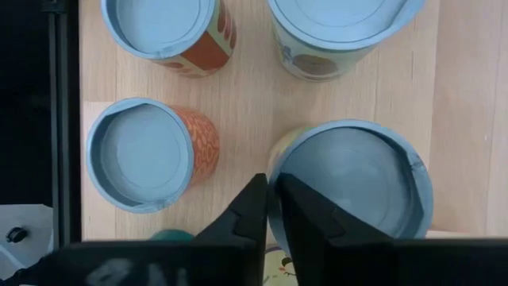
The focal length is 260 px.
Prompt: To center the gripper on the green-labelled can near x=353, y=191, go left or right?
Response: right

